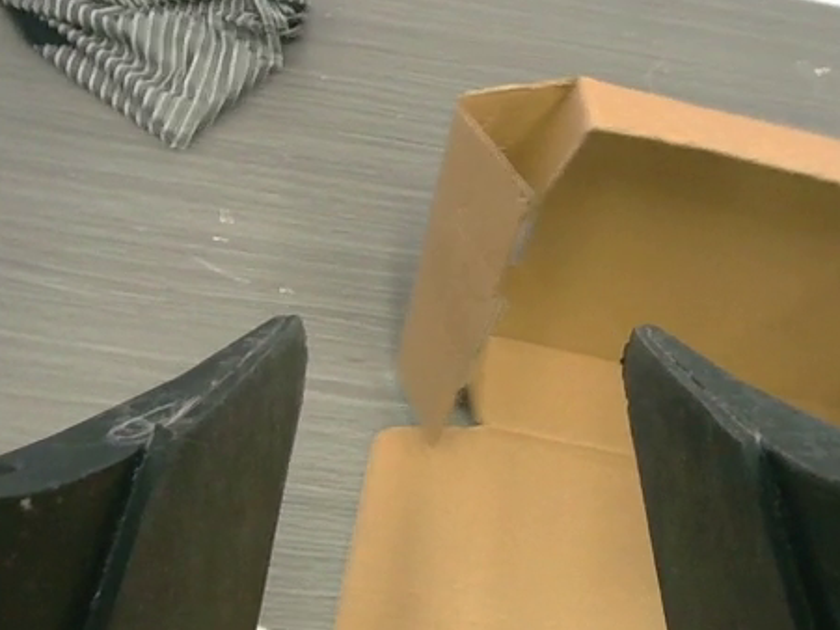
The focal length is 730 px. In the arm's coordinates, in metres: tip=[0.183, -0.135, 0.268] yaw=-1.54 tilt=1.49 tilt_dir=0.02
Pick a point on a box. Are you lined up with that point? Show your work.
Box: at (747, 246)
Where the gripper would land if lowered straight down: (367, 577)
Error right in the image ≈ 0.178 m
Error up in the image ≈ 0.148 m
Image right, in the arm's axes = (cos(yaw), sin(yaw)) = (cos(-1.54), sin(-1.54)) = (0.031, -1.000)
Image up, in the arm's axes = (-sin(yaw), cos(yaw)) = (1.000, 0.031)
Move = error right × image right + error up × image up = 0.178 × (0.031, -1.000) + 0.148 × (1.000, 0.031) = (0.154, -0.173) m
Target = tip + move = (0.183, -0.135) + (0.154, -0.173) = (0.337, -0.308) m
Distance to move = √(0.154² + (-0.173)²) = 0.232 m
Lined up (within 0.02 m)? 0.232 ≥ 0.02, so no
